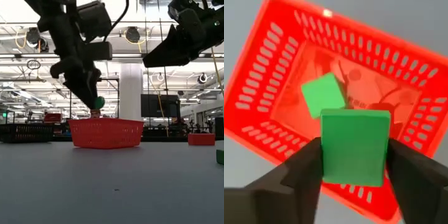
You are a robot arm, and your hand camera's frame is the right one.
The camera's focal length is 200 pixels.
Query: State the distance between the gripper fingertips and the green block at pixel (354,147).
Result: 1.6 cm
